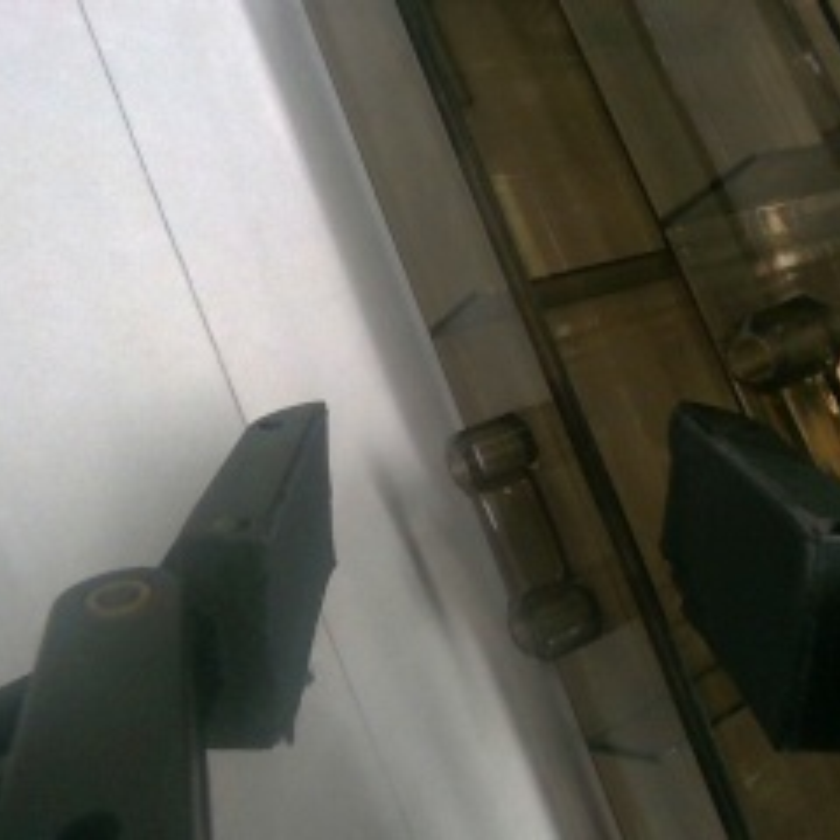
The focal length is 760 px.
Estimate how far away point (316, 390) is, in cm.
12.4
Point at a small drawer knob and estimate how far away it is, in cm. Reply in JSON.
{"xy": [516, 509], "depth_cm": 11.0}
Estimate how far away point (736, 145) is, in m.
0.097
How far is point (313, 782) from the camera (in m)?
0.109
